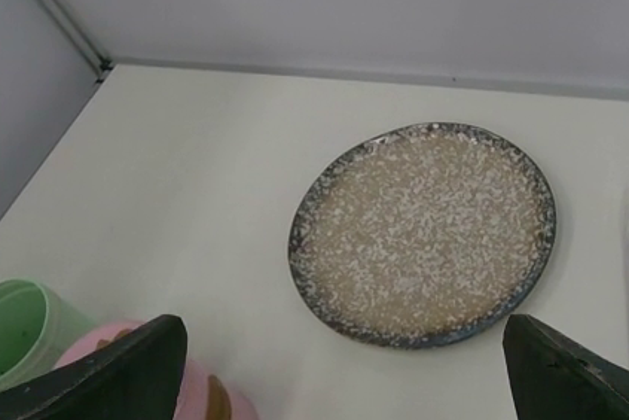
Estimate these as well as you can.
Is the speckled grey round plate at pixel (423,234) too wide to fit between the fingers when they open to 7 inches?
Yes

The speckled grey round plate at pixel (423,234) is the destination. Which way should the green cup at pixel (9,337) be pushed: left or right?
right

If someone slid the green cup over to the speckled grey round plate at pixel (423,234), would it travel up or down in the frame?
up

